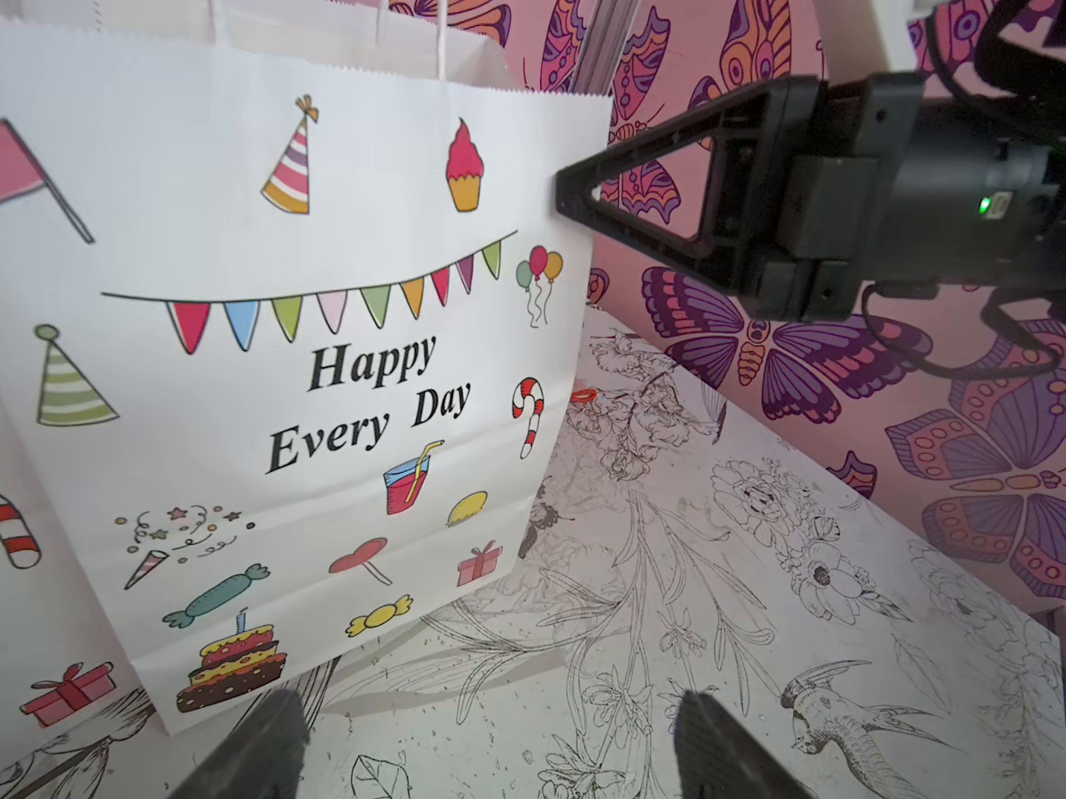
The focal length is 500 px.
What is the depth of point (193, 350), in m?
0.151
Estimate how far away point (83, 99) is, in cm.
11.0
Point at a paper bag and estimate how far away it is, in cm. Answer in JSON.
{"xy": [258, 255], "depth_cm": 14.7}
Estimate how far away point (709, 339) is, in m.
0.650
